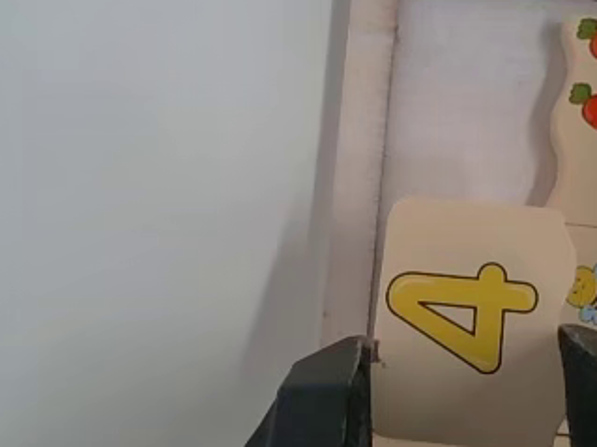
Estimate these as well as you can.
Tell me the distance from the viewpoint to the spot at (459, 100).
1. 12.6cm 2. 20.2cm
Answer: 1.
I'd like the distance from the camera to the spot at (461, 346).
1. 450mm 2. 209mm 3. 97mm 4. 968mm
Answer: 3.
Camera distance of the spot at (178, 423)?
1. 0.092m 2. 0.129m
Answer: 2.
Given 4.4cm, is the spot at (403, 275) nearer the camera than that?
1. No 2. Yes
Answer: 1.
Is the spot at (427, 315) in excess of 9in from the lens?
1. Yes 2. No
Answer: 2.
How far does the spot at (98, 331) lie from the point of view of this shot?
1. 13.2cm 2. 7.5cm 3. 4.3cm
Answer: 1.
